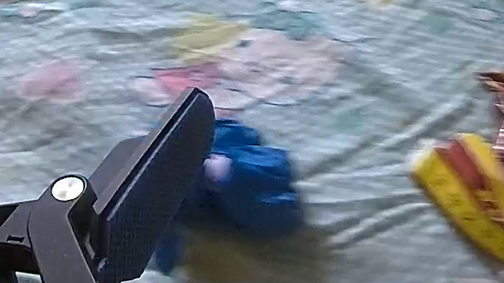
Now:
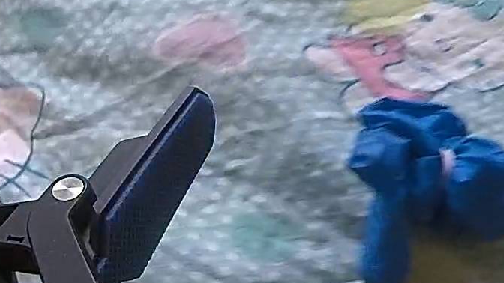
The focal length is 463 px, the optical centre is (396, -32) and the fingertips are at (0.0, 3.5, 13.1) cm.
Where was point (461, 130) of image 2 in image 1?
[253, 141]
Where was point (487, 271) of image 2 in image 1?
[274, 264]
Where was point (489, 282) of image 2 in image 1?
[276, 274]
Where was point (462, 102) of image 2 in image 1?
[266, 116]
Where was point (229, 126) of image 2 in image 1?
[69, 145]
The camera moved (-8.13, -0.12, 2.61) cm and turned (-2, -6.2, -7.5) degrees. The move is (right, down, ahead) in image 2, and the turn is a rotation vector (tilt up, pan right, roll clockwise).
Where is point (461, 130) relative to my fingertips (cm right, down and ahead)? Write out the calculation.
Same point in image 1: (253, 141)
Lens distortion: too large to triangulate
Depth ≈ 17.1 cm
Right of the camera ≈ 2.5 cm
Down from the camera ≈ 6.3 cm
From the fingertips = (right, down, depth) − fingertips = (2.5, 6.3, 17.1) − (0.0, 3.5, 13.1) = (2.5, 2.8, 4.0) cm
Between the fingers? no
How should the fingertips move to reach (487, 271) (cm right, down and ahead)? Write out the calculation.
Same point in image 1: (274, 264)
Lens distortion: too large to triangulate
Depth ≈ 14.3 cm
Right of the camera ≈ 3.4 cm
Down from the camera ≈ 11.3 cm
From the fingertips = (right, down, depth) − fingertips = (3.4, 11.3, 14.3) − (0.0, 3.5, 13.1) = (3.4, 7.8, 1.2) cm
Between the fingers? no
